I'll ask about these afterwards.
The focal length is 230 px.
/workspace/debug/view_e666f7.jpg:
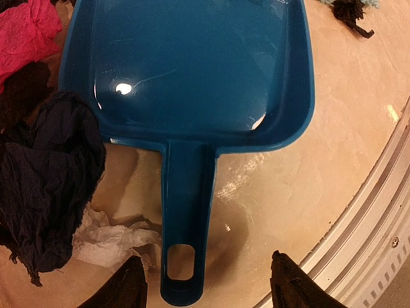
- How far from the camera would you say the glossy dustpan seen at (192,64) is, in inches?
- 4.2 in.
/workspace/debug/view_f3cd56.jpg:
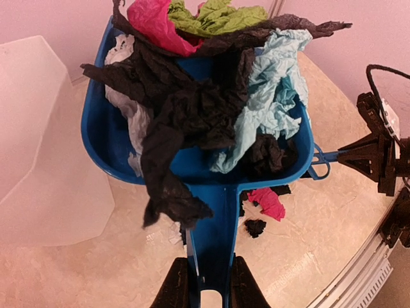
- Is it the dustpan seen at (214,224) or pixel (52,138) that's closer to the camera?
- The dustpan seen at (214,224).
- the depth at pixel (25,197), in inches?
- 4.8 in.
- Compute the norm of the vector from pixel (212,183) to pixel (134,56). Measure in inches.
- 2.7 in.
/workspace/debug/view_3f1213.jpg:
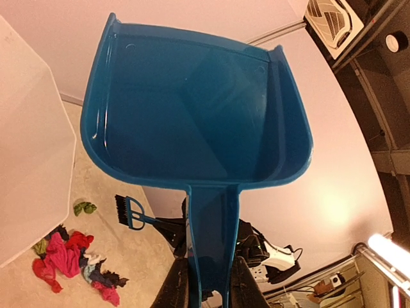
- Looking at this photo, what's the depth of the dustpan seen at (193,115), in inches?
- 4.8 in.
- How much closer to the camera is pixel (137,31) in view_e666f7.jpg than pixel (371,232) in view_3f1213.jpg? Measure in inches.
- 26.7 in.
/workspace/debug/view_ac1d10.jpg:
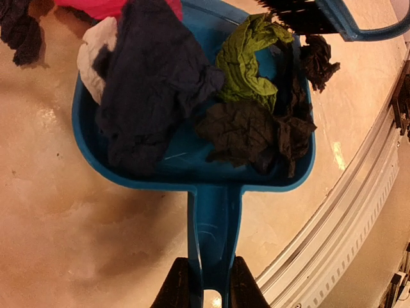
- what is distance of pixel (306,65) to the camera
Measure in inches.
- 4.2 in.
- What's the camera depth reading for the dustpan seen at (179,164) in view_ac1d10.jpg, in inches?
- 3.8 in.
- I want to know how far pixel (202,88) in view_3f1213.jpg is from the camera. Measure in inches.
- 5.0 in.
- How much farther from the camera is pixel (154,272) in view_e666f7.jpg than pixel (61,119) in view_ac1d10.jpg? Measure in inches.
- 0.8 in.
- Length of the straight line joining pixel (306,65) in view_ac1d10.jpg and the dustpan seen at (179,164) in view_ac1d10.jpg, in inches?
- 3.4 in.
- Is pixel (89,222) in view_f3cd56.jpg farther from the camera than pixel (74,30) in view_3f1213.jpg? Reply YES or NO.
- NO.
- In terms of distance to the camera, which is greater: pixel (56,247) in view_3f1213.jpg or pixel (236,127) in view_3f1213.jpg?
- Pixel (56,247) in view_3f1213.jpg.
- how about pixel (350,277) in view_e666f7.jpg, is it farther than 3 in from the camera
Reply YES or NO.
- YES.
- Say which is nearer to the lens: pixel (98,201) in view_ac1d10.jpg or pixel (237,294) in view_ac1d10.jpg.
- Pixel (237,294) in view_ac1d10.jpg.
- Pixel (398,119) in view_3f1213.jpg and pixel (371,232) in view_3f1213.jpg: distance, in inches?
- 100.0 in.
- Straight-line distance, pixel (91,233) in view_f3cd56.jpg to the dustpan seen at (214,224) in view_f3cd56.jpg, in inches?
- 12.6 in.
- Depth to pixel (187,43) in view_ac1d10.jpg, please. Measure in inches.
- 2.9 in.
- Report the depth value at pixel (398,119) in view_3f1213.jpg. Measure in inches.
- 89.7 in.
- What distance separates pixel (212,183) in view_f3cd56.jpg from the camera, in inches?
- 4.0 in.
